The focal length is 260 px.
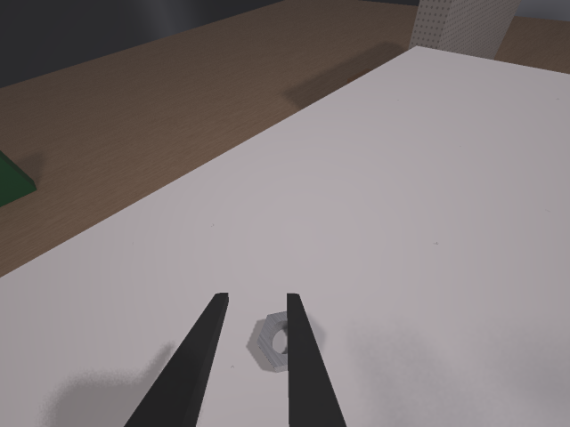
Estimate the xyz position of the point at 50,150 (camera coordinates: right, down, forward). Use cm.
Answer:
(-179.9, -48.1, 197.9)

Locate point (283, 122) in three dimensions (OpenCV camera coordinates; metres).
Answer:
(-0.002, -0.158, 0.446)

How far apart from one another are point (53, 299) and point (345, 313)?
11.36 inches

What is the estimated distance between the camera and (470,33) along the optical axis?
1080mm

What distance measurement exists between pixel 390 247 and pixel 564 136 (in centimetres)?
32.4

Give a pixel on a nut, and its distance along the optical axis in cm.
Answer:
(269,334), 20.1 cm

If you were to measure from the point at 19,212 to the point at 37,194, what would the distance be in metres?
0.150

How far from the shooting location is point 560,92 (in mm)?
431

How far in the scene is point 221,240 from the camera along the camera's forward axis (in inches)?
11.45

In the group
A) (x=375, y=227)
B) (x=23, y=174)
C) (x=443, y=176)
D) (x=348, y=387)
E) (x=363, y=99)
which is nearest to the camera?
(x=348, y=387)

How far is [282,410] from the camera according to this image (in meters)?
0.186

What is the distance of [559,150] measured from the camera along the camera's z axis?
0.338 metres

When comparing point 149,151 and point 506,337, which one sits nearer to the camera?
point 506,337

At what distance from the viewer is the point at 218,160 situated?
39.0 cm

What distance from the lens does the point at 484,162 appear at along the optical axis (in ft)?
1.104

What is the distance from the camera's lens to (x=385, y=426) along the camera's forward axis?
17.6cm

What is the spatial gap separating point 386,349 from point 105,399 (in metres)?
0.223

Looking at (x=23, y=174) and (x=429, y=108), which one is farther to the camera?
(x=23, y=174)
